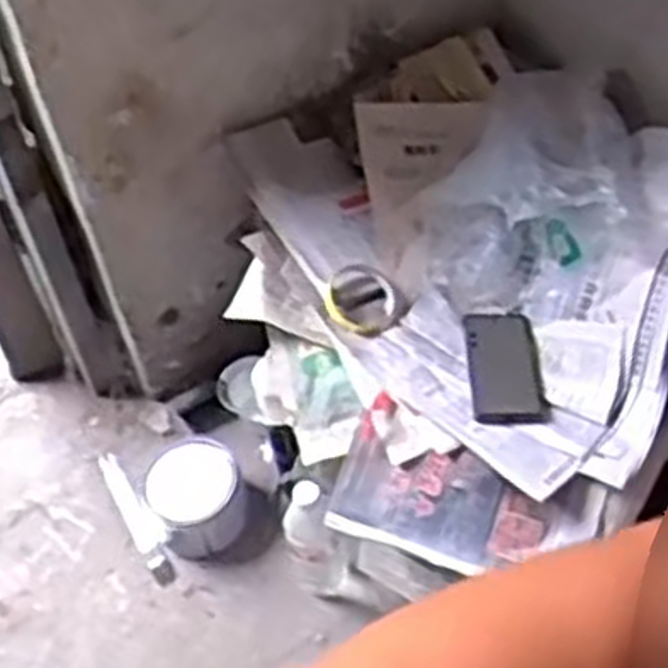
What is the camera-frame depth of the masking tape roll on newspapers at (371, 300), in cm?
134.4
